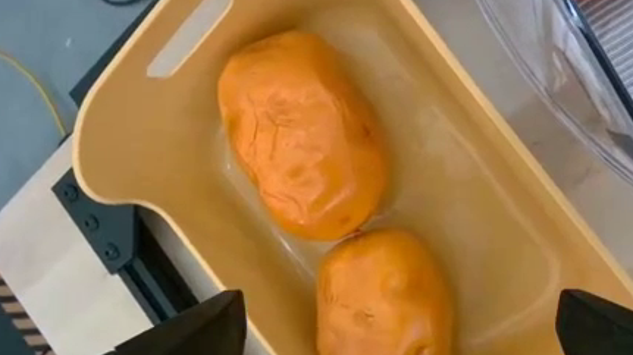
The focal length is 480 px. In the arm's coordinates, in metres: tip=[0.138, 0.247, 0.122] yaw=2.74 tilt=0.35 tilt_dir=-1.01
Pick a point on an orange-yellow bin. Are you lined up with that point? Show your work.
Orange-yellow bin: pixel (476, 198)
Going straight down, the gripper lands at: (457, 232)
Gap right in the picture ~ 0.008 m
Gap up in the picture ~ 0.017 m
Picture right, in the arm's axes = (cos(yaw), sin(yaw)) = (cos(2.74), sin(2.74)) = (-0.920, 0.391)
Picture up, in the arm's axes = (-sin(yaw), cos(yaw)) = (-0.391, -0.920)
Move = gap right * picture right + gap up * picture up = 0.008 * (-0.920, 0.391) + 0.017 * (-0.391, -0.920) = (-0.014, -0.013) m
New position = tip + move = (0.138, 0.247) + (-0.014, -0.013) = (0.124, 0.234) m
Distance to move = sqrt((-0.014)**2 + (-0.013)**2) = 0.019 m
Lined up (within 0.02 m)? 0.019 < 0.02, so yes
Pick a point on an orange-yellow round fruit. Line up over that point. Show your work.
Orange-yellow round fruit: pixel (300, 119)
Going straight down, the gripper lands at: (457, 232)
Gap right in the picture ~ -0.054 m
Gap up in the picture ~ 0.051 m
Picture right, in the arm's axes = (cos(yaw), sin(yaw)) = (cos(2.74), sin(2.74)) = (-0.920, 0.391)
Picture up, in the arm's axes = (-sin(yaw), cos(yaw)) = (-0.391, -0.920)
Move = gap right * picture right + gap up * picture up = -0.054 * (-0.920, 0.391) + 0.051 * (-0.391, -0.920) = (0.030, -0.068) m
New position = tip + move = (0.138, 0.247) + (0.030, -0.068) = (0.168, 0.179) m
Distance to move = sqrt(0.030**2 + (-0.068)**2) = 0.074 m
Lined up to begin with (within 0.02 m)? 0.074 >= 0.02, so no
